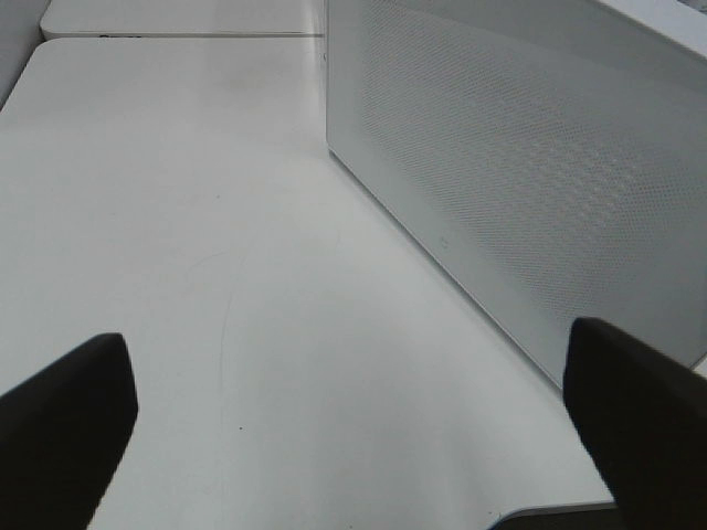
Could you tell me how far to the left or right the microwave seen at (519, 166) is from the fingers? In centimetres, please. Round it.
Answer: Right 10 cm
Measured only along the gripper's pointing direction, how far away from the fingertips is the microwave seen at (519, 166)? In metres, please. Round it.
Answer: 0.22 m
